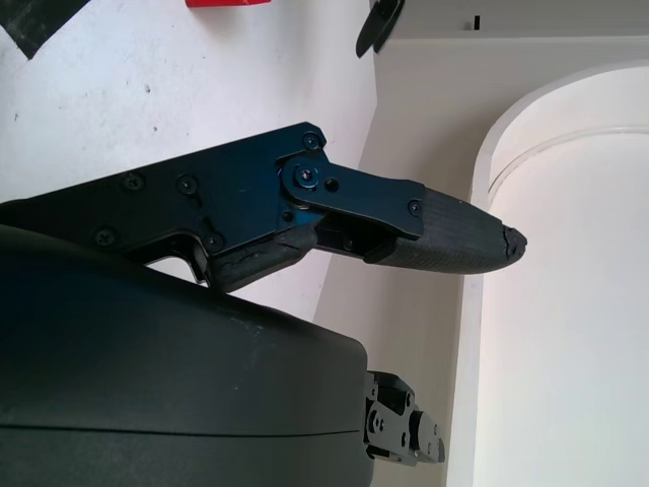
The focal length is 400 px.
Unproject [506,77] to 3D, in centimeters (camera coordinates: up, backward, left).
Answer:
(67.6, -160.3, -70.3)

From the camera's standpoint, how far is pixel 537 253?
3.669ft

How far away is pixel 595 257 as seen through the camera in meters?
1.06

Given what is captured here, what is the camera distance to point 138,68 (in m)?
0.26

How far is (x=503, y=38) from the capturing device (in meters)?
1.76

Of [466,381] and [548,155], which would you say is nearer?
[466,381]

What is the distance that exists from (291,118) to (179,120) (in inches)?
9.50

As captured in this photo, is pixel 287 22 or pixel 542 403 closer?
pixel 287 22

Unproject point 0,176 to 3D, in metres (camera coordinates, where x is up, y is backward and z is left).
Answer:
(0.033, -0.189, 0.159)

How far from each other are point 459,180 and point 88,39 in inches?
49.15

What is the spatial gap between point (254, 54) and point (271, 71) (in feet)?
0.15

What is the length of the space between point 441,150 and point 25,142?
137.8cm

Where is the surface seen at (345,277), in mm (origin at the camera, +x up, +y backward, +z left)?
(-96, -1169, -36)

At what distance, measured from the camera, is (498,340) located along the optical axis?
99.6cm

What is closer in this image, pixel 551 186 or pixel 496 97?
pixel 551 186

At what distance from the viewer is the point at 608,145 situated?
4.193 feet

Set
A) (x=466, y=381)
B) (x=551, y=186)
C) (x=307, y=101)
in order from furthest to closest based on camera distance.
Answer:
1. (x=551, y=186)
2. (x=466, y=381)
3. (x=307, y=101)

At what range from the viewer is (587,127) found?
1.33 meters

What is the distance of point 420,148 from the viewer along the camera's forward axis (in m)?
1.46

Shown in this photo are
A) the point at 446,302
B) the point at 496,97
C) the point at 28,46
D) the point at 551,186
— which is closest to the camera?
the point at 28,46

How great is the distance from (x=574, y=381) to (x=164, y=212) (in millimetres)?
1037

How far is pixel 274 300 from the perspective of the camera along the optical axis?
1.855 ft

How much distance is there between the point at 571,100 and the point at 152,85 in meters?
1.37
